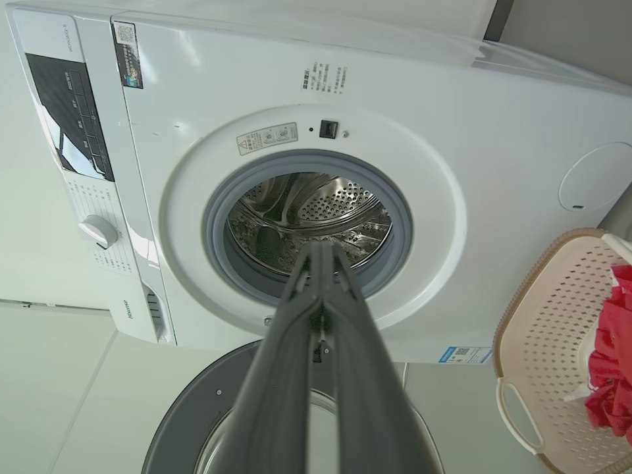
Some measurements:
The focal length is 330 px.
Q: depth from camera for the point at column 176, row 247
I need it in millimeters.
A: 551 mm
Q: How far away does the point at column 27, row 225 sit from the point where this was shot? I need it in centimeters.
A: 117.1 cm
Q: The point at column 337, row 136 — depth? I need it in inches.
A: 17.0 in
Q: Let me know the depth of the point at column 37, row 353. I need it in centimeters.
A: 129.3 cm
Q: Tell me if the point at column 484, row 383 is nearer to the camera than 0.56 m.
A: no
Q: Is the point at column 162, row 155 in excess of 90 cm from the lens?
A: no
